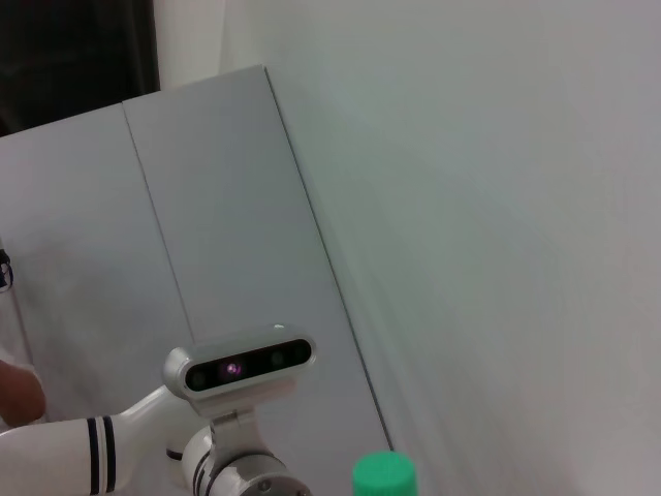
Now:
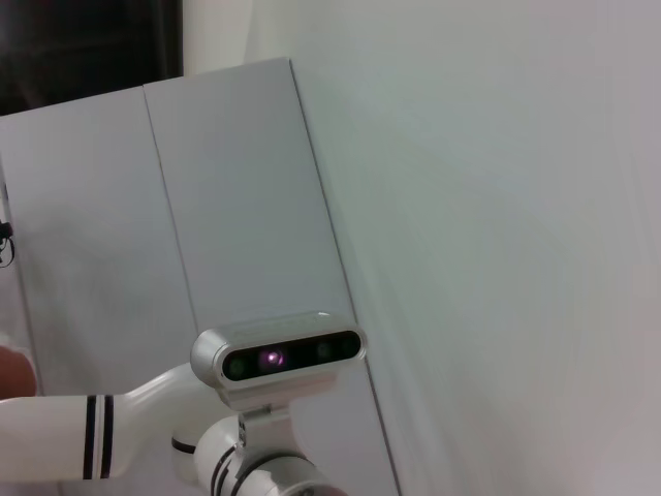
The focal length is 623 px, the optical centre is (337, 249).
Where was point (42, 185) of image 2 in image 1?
[32, 207]
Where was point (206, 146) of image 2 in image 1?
[189, 158]
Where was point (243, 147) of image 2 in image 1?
[225, 156]
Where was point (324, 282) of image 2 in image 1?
[314, 282]
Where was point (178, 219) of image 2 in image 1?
[167, 231]
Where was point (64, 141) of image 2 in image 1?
[50, 162]
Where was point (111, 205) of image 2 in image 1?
[100, 222]
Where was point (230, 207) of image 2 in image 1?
[217, 216]
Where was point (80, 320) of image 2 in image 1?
[78, 337]
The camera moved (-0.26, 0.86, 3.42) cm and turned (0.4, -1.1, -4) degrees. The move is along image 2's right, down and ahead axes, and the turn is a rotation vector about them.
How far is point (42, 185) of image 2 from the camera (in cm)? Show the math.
Match in image 1: (32, 207)
Lens distortion: small
Without the rotation = (32, 207) rotated by (-0.4, 1.1, 4) degrees = (50, 191)
Shift in x = 50 − 42 = 8 px, too small to triangulate
Depth by eye ≈ 106.0 cm
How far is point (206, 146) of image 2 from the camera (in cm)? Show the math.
Match in image 1: (189, 158)
Lens distortion: small
Without the rotation = (189, 158) rotated by (-0.4, 1.1, 4) degrees = (208, 153)
Shift in y = 153 − 146 = 7 px, too small to triangulate
Depth by eye ≈ 112.2 cm
